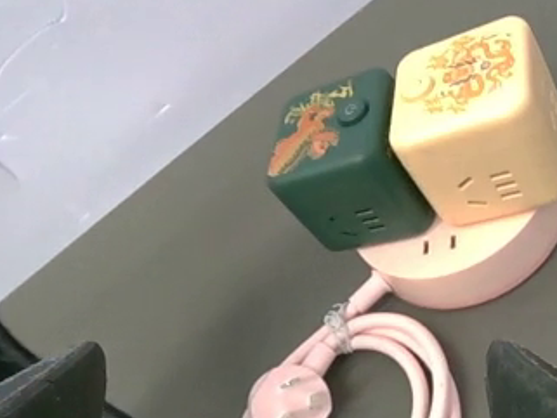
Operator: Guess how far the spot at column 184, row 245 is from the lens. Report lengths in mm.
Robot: 461 mm, roughly.
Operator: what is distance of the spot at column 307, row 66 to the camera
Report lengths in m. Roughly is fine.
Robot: That's 0.51 m.
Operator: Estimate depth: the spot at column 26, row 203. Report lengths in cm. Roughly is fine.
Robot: Estimated at 60 cm.
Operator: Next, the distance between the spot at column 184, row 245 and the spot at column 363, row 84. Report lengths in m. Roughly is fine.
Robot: Estimated: 0.21 m.
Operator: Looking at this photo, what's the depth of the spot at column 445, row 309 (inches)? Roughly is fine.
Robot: Depth: 12 in.
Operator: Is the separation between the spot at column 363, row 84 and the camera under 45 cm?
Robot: yes
